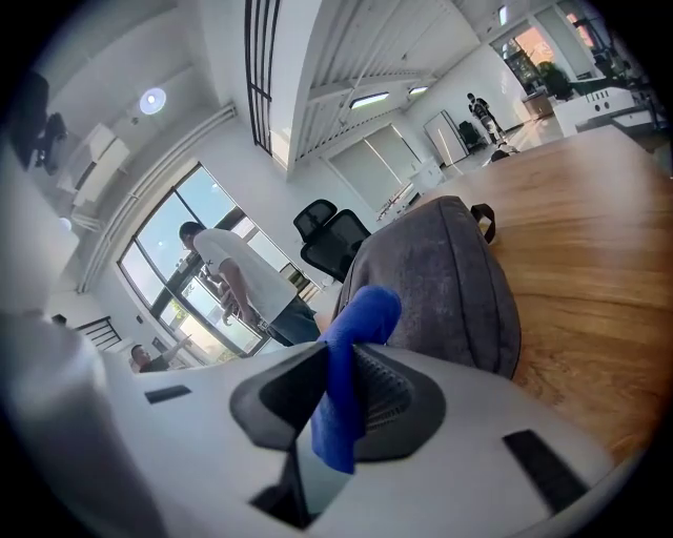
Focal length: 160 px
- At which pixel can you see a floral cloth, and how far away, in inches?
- I don't see a floral cloth.
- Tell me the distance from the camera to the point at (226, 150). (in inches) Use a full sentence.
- From the viewpoint of this photo, the point at (226, 150) is 111.4 inches away.
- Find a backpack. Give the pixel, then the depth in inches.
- (442, 273), 6.7 inches
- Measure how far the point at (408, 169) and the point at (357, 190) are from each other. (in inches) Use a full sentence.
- Measured in 3D, the distance from the point at (408, 169) to the point at (357, 190) is 86.2 inches.
